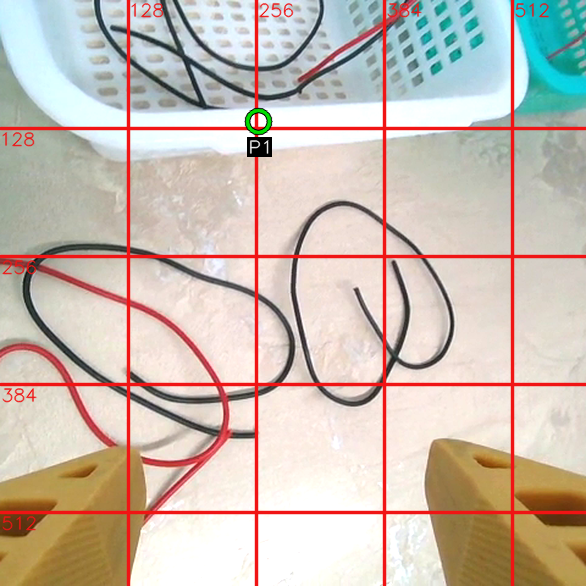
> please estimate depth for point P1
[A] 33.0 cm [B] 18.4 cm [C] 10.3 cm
B
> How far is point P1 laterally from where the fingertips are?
0.9 cm to the left
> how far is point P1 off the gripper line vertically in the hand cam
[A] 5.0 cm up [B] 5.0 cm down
A
